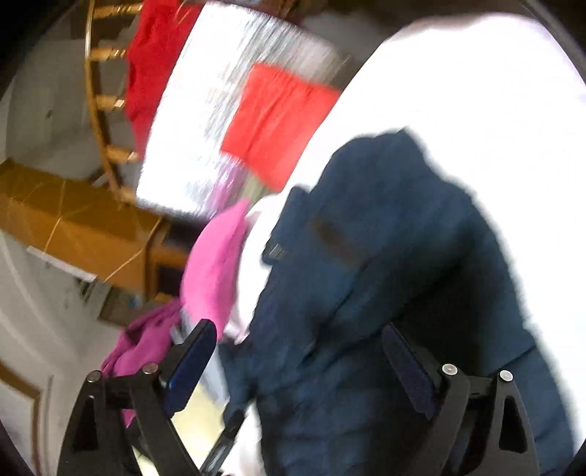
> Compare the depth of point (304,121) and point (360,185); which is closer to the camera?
point (360,185)
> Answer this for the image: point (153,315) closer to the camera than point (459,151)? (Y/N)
N
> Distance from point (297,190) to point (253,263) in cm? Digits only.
26.2
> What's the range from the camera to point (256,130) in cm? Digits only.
67.5
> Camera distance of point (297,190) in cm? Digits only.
38.0
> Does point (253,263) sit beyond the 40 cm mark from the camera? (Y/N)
Y
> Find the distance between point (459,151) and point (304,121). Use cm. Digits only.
53.6
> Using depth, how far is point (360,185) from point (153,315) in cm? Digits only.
108.1
